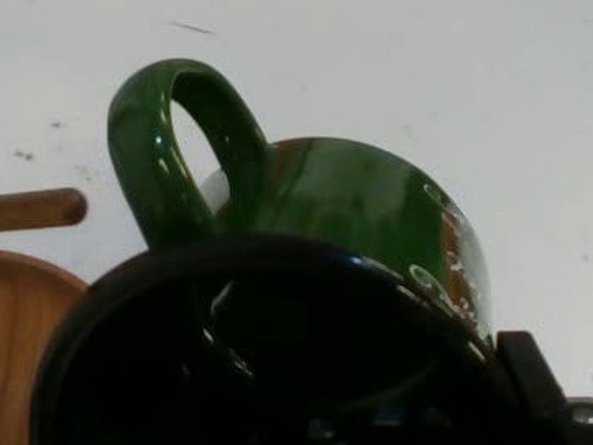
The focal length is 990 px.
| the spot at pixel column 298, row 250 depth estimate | 15 centimeters |
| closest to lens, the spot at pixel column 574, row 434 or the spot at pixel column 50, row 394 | the spot at pixel column 574, row 434 |
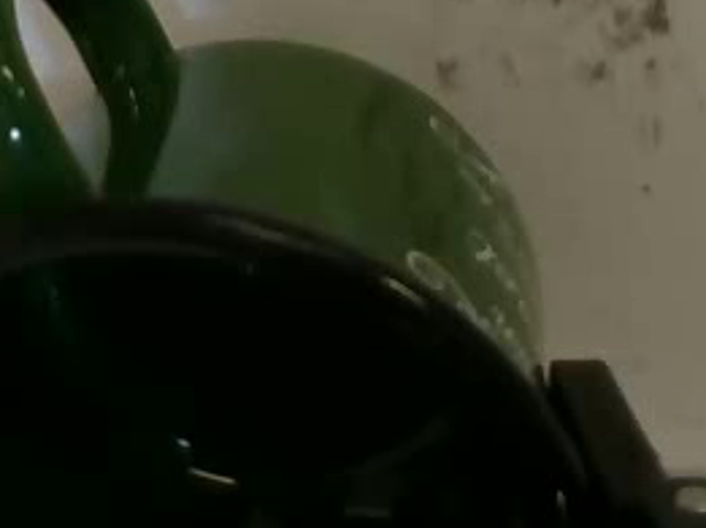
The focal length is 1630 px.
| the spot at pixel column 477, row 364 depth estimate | 15 centimeters |
